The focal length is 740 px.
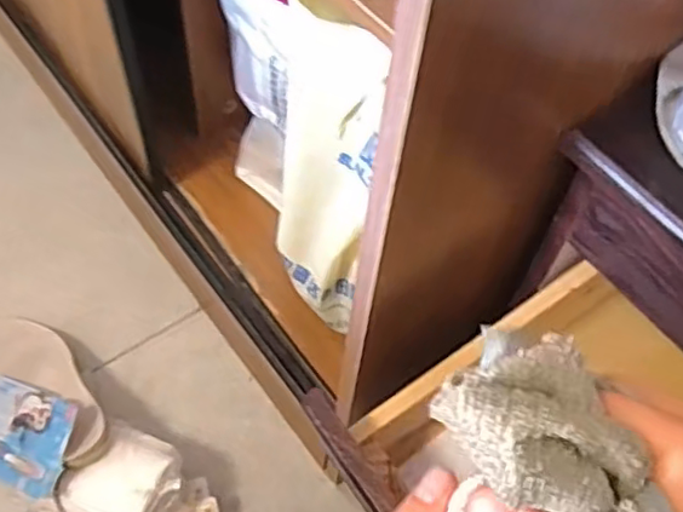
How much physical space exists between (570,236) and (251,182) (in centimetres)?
41.7

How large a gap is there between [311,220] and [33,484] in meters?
0.343

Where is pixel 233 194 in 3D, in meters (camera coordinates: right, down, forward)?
(-0.119, -0.067, 0.806)

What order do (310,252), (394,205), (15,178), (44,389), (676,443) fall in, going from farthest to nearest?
(15,178) → (44,389) → (310,252) → (394,205) → (676,443)

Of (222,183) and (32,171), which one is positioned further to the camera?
(32,171)

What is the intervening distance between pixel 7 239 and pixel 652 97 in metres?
0.708

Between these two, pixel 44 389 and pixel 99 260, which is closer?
pixel 44 389

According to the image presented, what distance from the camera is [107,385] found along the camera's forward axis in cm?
76.2

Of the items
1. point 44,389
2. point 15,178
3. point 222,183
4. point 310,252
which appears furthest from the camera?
point 15,178

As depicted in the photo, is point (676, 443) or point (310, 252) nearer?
point (676, 443)

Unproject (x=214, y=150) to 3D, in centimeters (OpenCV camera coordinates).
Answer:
(-14.4, -11.9, 83.6)

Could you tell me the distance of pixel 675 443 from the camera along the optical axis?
0.196m

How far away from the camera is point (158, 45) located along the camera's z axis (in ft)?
2.215

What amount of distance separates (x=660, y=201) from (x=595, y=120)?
57 millimetres

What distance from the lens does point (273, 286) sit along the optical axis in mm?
745

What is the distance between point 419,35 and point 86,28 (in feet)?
1.780

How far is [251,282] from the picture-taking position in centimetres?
74.4

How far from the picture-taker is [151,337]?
0.801 m

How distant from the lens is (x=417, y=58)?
281 millimetres

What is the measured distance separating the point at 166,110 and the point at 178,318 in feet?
0.753

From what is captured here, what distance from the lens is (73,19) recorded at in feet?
2.386

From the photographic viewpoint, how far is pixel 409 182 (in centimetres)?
35.4

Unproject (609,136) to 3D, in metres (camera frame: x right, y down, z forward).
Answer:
(0.146, -0.065, 0.419)
